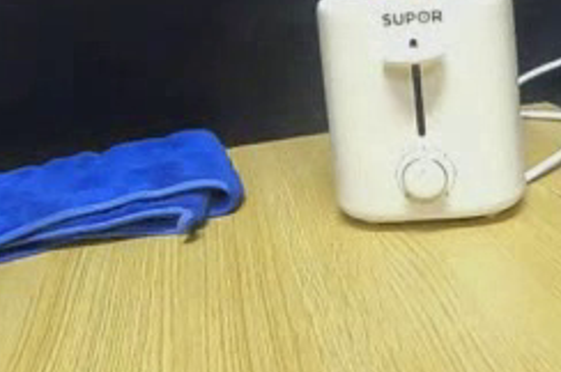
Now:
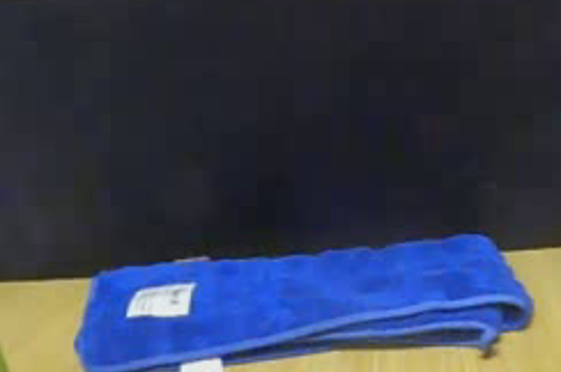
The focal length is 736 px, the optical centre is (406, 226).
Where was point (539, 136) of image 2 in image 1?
[248, 32]
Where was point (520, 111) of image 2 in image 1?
[227, 9]
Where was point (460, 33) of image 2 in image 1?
out of view
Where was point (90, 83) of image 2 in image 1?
out of view
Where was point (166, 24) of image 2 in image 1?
out of view
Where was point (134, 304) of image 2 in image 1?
out of view
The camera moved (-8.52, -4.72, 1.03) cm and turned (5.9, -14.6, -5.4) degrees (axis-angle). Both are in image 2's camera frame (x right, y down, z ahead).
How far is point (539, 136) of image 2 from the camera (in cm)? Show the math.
Same point in image 1: (248, 32)
Lens distortion: too large to triangulate
Depth by eye ~ 70.1 cm
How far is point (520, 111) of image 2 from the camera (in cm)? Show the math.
Same point in image 1: (227, 9)
Lens distortion: too large to triangulate
Depth by eye ~ 69.2 cm
